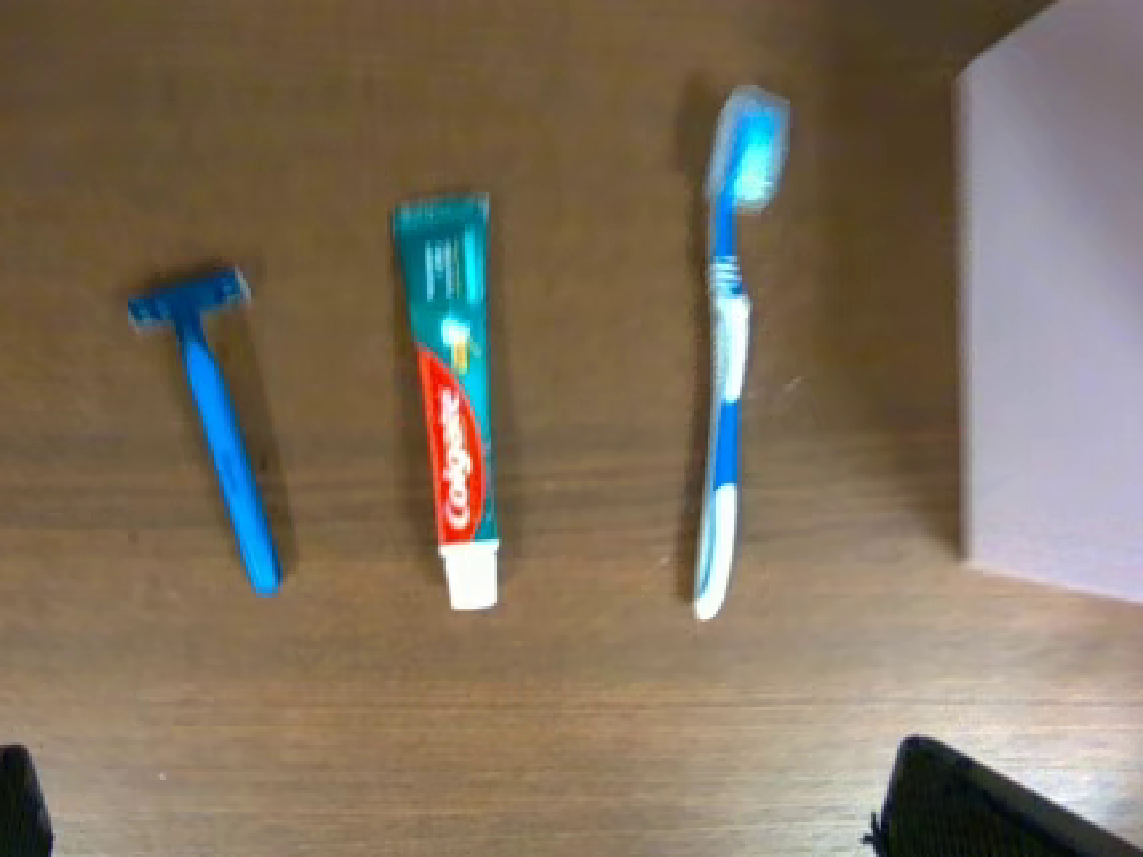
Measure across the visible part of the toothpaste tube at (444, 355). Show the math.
True size ≈ 14.7 cm
Edge pixels: (440, 199), (453, 607)
Size in the image = sqrt((453 - 440)^2 + (607 - 199)^2) = 408 px
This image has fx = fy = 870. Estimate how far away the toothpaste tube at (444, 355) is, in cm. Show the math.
Distance from the camera = focal length * true size / size in the image = 870 * 14.7 / 408 = 31.3 cm
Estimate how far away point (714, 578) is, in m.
0.321
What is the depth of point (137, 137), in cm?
31.5
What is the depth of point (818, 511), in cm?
32.8
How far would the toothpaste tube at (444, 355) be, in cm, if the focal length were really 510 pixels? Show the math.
Distance from the camera = focal length * true size / size in the image = 510 * 14.7 / 408 = 18.4 cm
